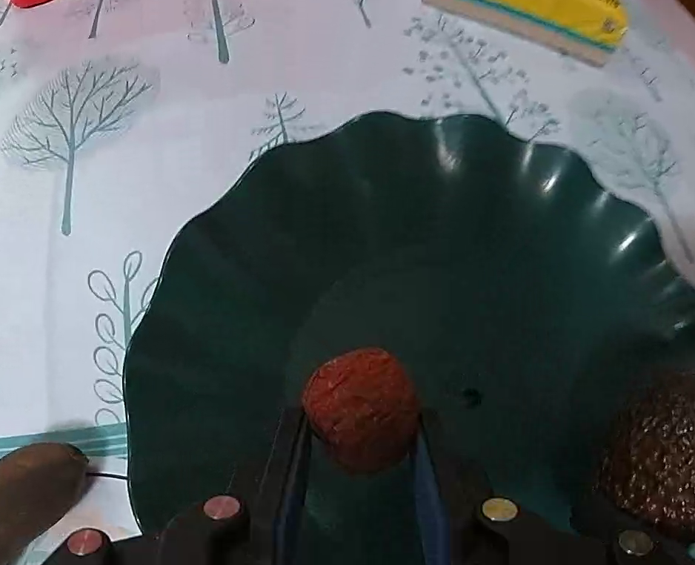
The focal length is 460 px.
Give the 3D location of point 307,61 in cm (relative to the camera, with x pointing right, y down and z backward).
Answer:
(-2.3, -12.4, -23.3)

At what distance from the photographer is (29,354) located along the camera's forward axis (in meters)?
0.16

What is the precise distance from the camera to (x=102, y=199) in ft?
0.62

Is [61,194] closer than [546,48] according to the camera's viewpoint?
Yes

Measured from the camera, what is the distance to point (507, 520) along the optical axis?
0.07 meters

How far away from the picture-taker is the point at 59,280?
172 millimetres

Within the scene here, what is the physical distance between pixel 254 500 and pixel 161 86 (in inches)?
8.72

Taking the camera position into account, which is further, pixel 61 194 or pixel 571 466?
pixel 61 194

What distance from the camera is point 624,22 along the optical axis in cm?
22.4

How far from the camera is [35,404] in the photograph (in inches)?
5.92

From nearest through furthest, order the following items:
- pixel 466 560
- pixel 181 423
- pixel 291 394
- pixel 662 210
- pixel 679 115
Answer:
pixel 466 560 → pixel 181 423 → pixel 291 394 → pixel 662 210 → pixel 679 115

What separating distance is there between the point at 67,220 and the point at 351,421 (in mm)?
162

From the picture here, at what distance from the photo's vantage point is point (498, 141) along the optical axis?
189 millimetres

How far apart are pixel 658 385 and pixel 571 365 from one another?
0.161 ft

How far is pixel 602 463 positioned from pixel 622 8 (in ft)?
0.93

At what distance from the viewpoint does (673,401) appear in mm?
111

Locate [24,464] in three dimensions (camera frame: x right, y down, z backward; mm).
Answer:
(-112, 61, -119)

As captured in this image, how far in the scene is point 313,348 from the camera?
0.17m

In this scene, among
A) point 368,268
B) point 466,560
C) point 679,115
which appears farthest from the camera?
point 679,115

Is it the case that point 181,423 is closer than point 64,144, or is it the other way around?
point 181,423

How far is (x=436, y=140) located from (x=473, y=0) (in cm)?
14.8

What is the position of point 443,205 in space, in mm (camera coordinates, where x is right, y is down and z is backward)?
(41, -33, -190)

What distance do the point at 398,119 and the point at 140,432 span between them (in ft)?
0.51
